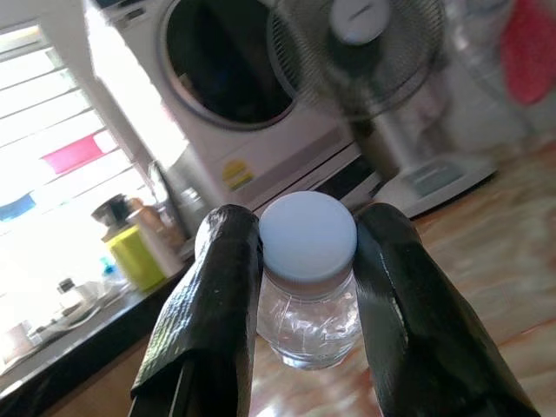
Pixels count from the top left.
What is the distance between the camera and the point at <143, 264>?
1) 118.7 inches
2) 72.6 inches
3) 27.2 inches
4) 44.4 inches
4
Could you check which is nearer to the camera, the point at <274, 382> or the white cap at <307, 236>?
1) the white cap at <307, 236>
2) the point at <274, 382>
1
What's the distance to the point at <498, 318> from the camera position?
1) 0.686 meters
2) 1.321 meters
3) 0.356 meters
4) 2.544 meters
3
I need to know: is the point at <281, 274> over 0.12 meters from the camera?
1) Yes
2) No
2
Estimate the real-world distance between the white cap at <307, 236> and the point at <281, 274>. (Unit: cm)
1.3 centimeters
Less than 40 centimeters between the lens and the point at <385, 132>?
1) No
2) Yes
1
